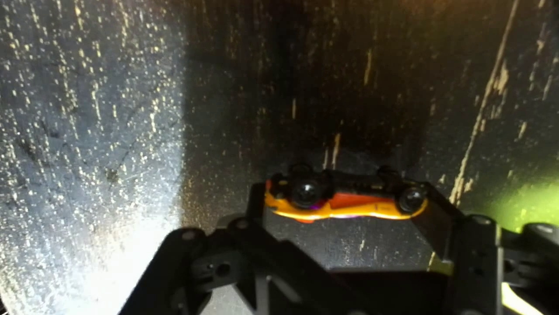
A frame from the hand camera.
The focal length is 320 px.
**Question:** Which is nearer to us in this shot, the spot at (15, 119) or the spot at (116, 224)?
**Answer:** The spot at (15, 119)

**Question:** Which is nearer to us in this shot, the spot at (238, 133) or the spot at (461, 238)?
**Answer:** The spot at (461, 238)

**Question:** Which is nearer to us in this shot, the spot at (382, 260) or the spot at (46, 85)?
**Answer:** The spot at (46, 85)

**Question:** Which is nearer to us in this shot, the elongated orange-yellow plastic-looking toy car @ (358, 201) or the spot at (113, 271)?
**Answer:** The elongated orange-yellow plastic-looking toy car @ (358, 201)

